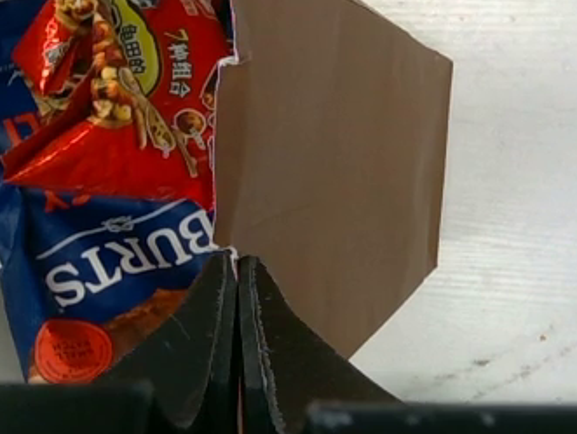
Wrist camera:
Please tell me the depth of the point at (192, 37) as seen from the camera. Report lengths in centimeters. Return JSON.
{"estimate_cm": 27}
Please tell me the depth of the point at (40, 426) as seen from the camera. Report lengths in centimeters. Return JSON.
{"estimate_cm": 3}
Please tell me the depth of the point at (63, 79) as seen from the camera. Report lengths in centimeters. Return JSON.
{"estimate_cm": 24}
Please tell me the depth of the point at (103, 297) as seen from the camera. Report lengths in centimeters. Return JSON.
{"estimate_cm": 25}
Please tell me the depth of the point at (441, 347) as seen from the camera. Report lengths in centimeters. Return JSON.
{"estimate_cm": 43}
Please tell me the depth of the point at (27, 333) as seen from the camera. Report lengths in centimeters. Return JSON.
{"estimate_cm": 25}
